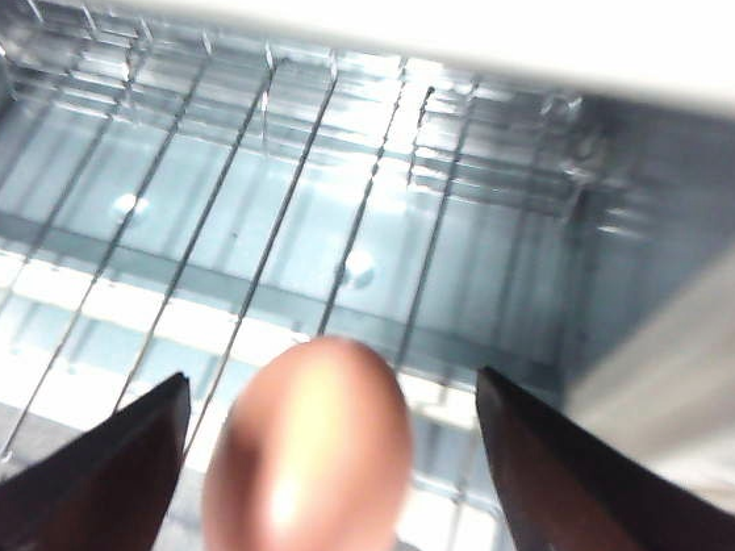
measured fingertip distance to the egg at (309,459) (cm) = 1.8
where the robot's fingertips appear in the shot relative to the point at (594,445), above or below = above
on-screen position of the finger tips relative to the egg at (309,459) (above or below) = above
